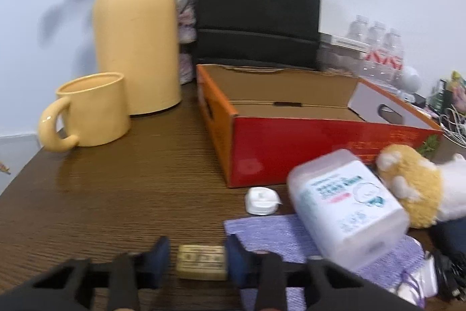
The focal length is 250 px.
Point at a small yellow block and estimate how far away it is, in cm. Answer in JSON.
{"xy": [198, 262], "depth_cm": 14.3}
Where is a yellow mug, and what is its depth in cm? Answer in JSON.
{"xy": [90, 103], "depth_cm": 26.8}
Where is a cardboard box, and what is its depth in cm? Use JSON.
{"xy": [269, 121], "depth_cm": 18.8}
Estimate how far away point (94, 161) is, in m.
0.273
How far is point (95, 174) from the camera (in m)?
0.252
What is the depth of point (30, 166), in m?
0.271
